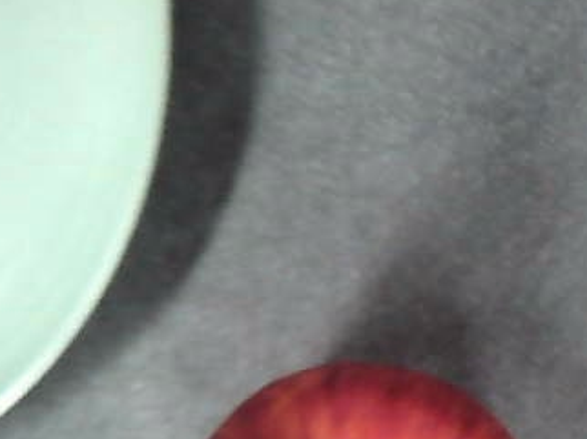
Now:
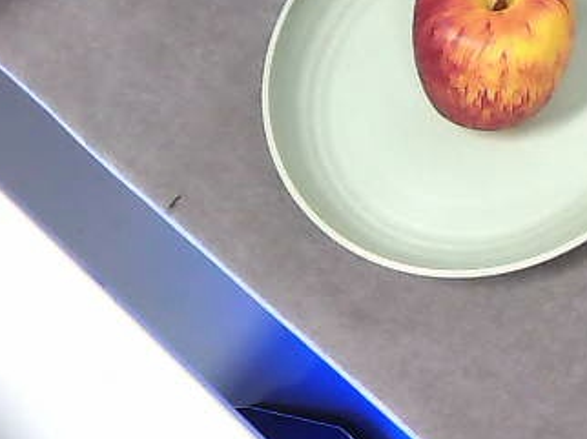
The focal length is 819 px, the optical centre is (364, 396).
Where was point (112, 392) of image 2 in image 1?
out of view
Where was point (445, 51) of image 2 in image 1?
out of view
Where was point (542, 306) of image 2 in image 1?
out of view
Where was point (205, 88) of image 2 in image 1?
out of view
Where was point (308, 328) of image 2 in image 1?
out of view
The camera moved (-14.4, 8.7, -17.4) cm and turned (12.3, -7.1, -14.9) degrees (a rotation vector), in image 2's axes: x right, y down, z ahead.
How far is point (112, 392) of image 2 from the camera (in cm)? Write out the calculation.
Same point in image 1: out of view, so can't triangulate
Depth ≈ 41.4 cm
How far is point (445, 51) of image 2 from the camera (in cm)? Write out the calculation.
Same point in image 1: out of view, so can't triangulate
Depth ≈ 34.0 cm
